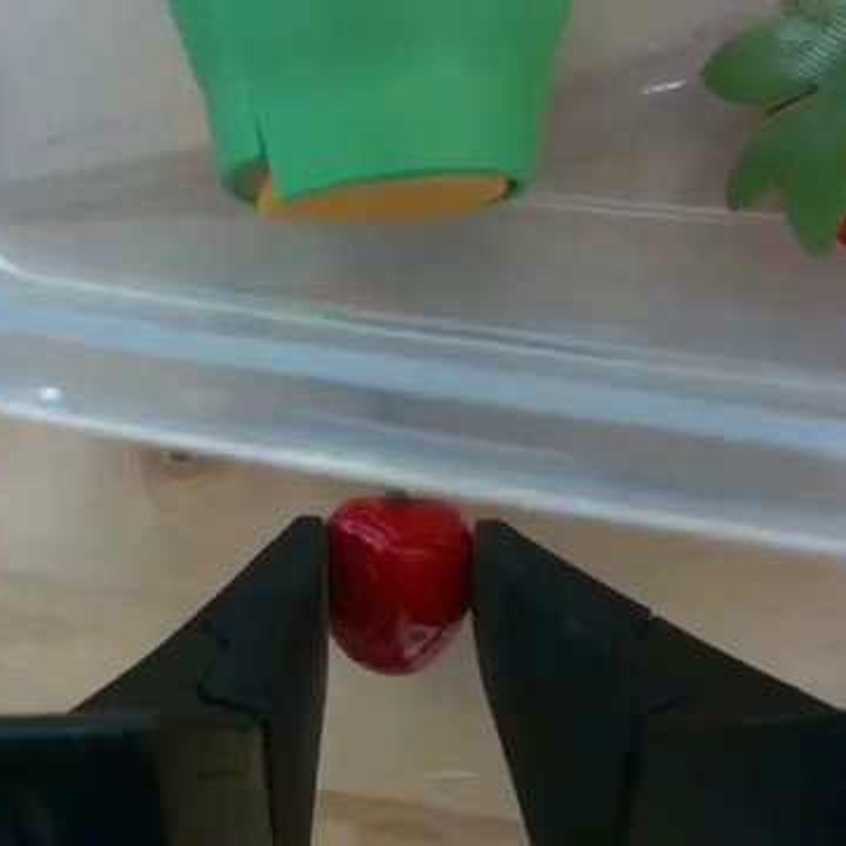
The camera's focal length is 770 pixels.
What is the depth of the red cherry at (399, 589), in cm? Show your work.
True span ~ 2.5 cm
Edges: (399, 494), (399, 675)
Apparent span = 675 - 494 = 181 px
Depth = focal length * true span / apparent span = 770 * 2.5 / 181 = 10.6 cm
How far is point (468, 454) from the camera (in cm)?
12.0
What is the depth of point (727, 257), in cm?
10.9
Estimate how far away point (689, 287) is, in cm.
11.1
